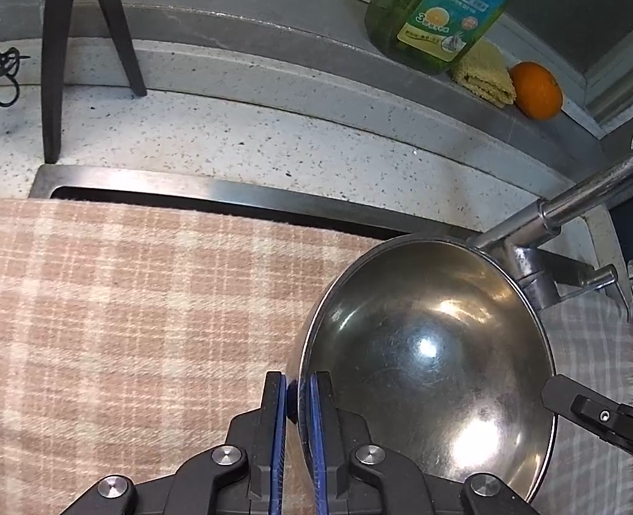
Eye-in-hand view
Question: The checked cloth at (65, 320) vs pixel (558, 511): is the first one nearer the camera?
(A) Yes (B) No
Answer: A

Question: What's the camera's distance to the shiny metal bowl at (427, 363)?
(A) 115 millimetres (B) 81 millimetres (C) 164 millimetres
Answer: C

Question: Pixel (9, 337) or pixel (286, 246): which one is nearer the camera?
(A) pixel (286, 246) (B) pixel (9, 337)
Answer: B

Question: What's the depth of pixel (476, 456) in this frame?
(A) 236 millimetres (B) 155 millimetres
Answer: B

